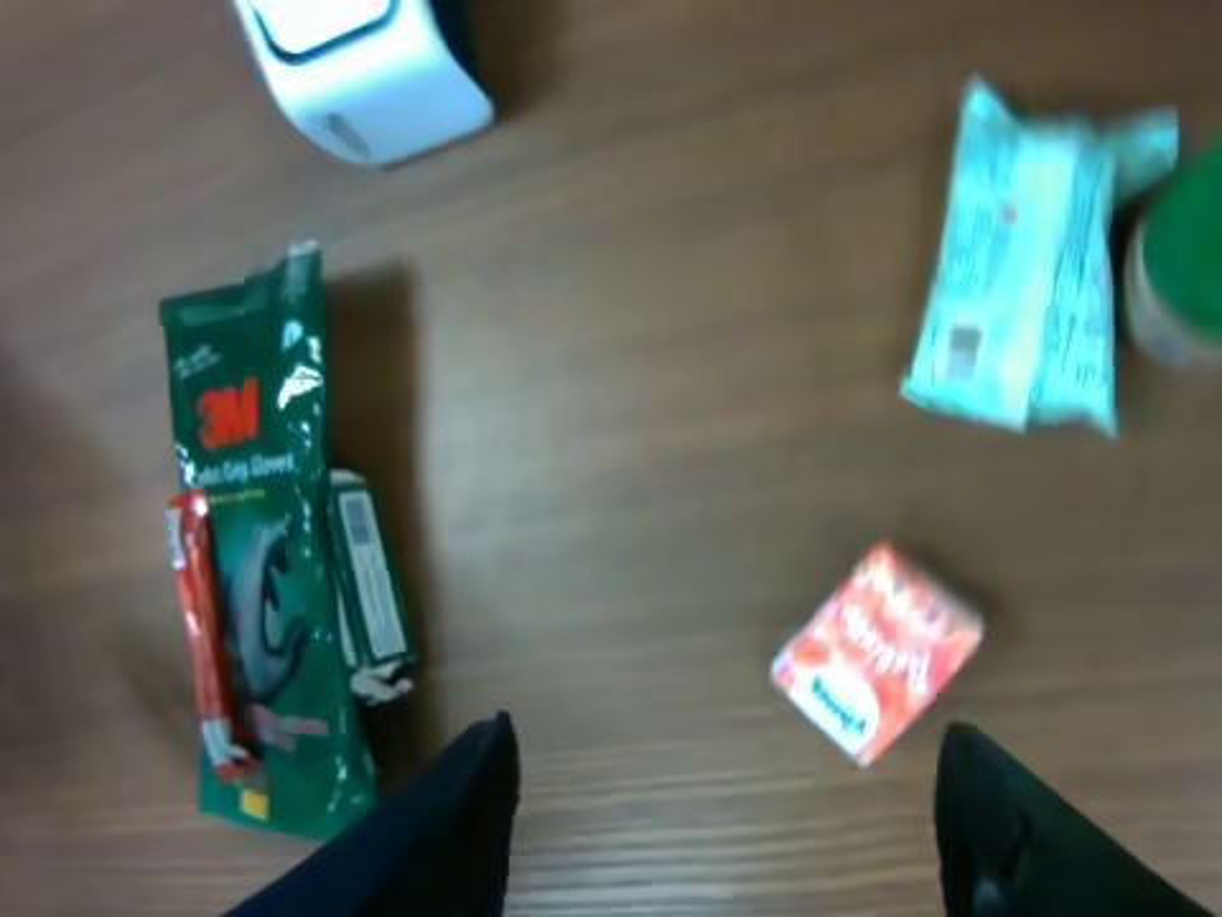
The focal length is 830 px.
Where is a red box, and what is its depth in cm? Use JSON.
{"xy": [879, 648], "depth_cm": 32.7}
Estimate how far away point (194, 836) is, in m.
0.456
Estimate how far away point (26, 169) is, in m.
0.508
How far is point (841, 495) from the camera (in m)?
0.358
